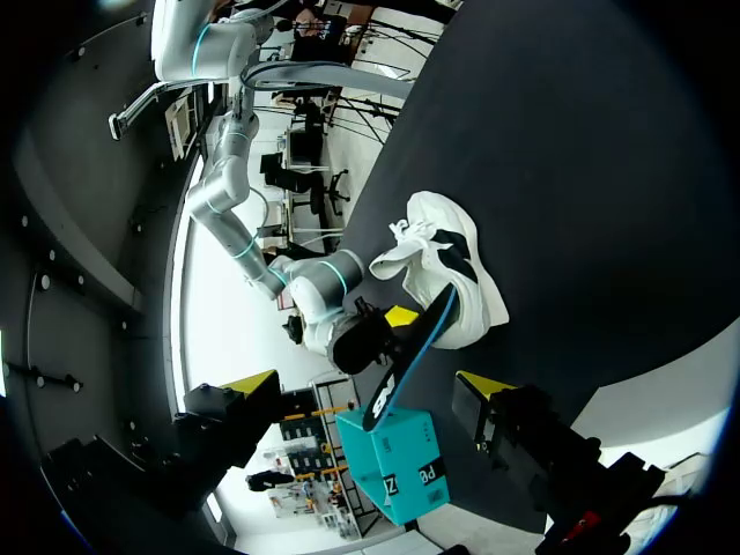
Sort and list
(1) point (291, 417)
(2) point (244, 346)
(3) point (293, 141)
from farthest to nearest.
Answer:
(3) point (293, 141) > (2) point (244, 346) > (1) point (291, 417)

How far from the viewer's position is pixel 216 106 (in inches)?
154.83

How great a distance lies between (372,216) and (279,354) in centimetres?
285.6

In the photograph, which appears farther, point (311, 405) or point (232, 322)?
point (232, 322)

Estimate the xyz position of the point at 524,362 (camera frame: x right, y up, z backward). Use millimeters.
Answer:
(228, -115, -289)

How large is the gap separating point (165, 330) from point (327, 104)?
304.2 cm

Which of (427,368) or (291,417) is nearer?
(427,368)

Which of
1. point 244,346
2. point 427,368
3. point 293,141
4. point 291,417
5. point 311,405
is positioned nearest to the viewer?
point 427,368

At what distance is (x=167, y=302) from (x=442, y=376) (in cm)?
336.3

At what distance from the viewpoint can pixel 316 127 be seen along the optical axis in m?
4.14

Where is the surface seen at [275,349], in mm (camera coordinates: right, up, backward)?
(-1237, -892, -3046)

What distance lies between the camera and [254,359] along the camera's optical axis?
9.535 feet

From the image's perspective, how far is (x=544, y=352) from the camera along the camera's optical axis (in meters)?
0.26

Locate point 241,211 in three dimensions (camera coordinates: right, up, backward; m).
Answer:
(-2.205, 1.264, -3.720)

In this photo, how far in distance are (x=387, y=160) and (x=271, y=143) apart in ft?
17.26

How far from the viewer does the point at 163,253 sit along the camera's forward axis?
2.58 meters

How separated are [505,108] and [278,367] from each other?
3345 millimetres

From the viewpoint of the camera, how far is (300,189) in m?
2.96

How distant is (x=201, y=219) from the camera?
55.0 cm

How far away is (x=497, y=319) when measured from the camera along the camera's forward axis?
1.046 ft

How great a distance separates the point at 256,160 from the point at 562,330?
17.792ft

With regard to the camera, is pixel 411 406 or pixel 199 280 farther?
pixel 199 280

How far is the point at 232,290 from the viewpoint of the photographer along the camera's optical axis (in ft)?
10.33
